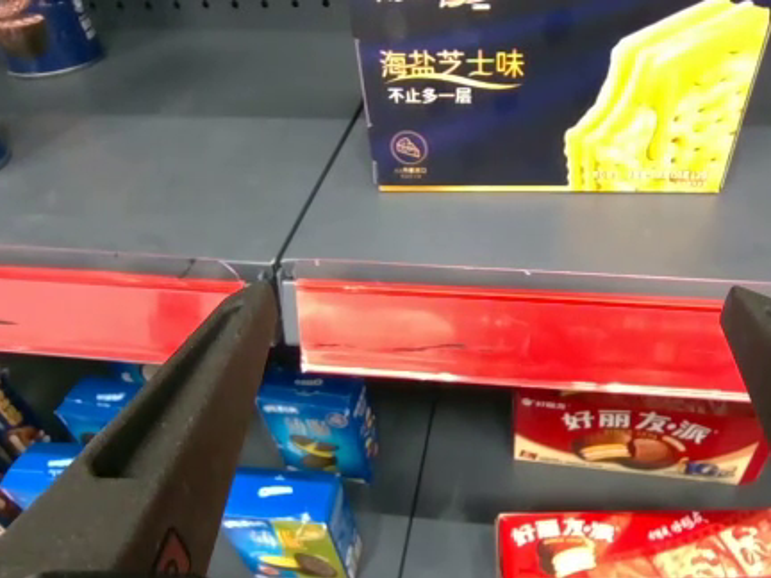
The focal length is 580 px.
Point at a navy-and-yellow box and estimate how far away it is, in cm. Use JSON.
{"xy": [538, 95], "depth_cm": 27.7}
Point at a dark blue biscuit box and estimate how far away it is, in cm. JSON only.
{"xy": [288, 518], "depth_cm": 50.6}
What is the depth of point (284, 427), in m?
0.568
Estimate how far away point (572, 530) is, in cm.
50.4
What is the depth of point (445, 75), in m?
0.270
